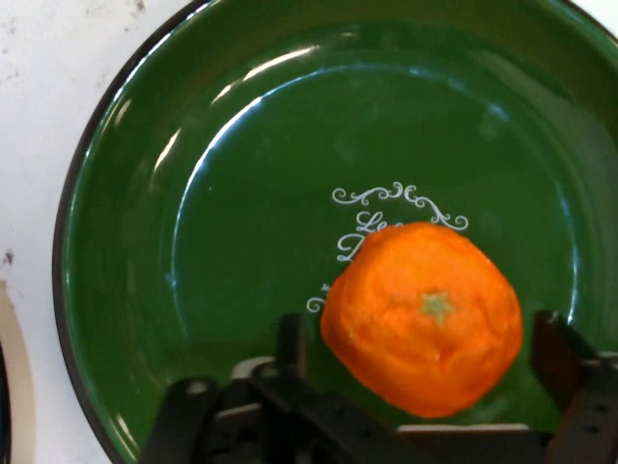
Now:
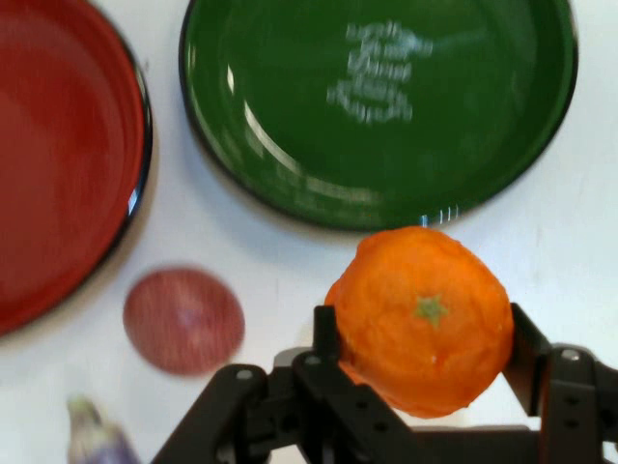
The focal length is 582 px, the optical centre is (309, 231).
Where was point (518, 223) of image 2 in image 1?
out of view
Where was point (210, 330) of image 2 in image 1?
out of view
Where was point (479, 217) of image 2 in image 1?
out of view
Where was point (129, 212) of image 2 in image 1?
out of view
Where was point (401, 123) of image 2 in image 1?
hidden
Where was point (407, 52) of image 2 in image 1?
hidden
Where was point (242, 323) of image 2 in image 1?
out of view
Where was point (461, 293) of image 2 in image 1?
moved
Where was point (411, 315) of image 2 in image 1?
moved
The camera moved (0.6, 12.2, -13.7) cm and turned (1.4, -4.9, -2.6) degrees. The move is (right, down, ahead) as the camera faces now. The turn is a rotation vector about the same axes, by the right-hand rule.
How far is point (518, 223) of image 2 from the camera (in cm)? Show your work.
Same point in image 1: out of view, so can't triangulate
Estimated depth ≈ 34.1 cm
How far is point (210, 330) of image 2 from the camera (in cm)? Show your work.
Same point in image 1: out of view, so can't triangulate
Estimated depth ≈ 29.8 cm
